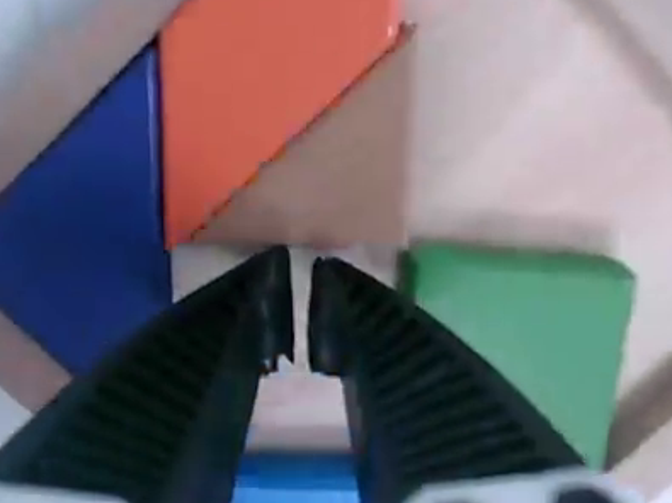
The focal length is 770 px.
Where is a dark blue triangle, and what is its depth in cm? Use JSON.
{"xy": [77, 238], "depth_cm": 12.3}
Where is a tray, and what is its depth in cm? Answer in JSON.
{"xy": [654, 0], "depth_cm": 11.6}
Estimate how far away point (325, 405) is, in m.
0.13
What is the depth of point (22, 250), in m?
0.12
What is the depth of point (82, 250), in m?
0.12
